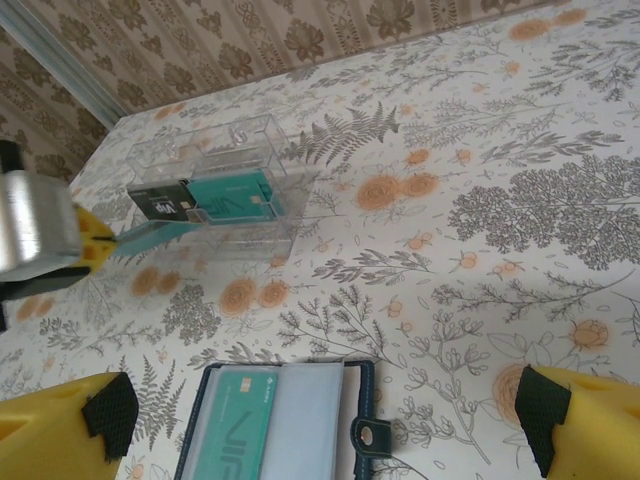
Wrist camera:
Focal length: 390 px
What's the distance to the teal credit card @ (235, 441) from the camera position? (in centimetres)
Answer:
28.6 centimetres
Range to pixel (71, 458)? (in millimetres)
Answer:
71 millimetres
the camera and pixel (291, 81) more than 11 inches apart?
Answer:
yes
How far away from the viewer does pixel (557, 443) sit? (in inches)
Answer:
3.2 inches
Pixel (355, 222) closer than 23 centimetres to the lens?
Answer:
no
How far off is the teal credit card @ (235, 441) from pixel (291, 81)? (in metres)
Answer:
0.503 metres
